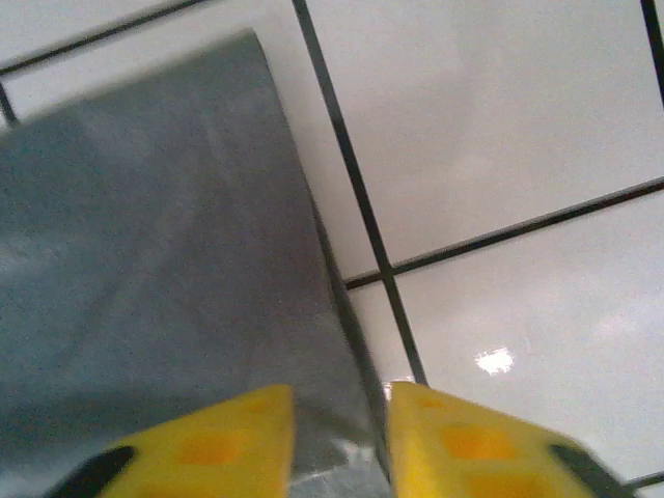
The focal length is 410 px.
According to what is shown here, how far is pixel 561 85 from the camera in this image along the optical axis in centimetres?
12.6

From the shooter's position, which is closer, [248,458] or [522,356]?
[248,458]

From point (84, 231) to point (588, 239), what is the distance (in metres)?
0.162

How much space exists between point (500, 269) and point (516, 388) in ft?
0.137

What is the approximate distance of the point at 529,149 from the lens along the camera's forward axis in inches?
5.05

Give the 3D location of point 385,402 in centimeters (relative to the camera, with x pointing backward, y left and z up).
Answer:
(-13.7, -1.8, -5.0)

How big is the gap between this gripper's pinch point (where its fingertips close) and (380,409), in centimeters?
4.9

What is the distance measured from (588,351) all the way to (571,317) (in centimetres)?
1.3

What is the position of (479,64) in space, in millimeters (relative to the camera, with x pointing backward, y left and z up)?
(-125, -46, 58)

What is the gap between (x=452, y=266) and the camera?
134 millimetres

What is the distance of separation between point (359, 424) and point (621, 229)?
4.18 inches

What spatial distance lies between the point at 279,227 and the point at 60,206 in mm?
70

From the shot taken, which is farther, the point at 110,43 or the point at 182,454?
the point at 110,43

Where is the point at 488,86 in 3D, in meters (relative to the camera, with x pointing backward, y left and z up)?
(-0.126, -0.048, 0.052)

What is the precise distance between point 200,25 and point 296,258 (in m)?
0.078

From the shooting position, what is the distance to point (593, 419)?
14.0cm

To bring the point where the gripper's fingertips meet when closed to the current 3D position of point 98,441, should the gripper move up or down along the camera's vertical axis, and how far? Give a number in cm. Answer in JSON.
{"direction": "down", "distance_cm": 3.0}

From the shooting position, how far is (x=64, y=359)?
13.5 cm

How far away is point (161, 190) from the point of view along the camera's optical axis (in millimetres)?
127

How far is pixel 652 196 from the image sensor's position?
13.0 centimetres

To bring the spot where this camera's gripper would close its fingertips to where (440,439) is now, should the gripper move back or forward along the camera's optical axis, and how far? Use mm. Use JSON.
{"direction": "back", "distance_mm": 27}

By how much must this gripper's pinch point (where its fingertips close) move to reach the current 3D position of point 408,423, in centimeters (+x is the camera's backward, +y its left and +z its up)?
(2.2, -1.1, 0.5)

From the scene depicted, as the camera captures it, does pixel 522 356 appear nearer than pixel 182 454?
No

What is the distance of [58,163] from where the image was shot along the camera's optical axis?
0.127 metres

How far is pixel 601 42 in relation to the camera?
12.4 cm
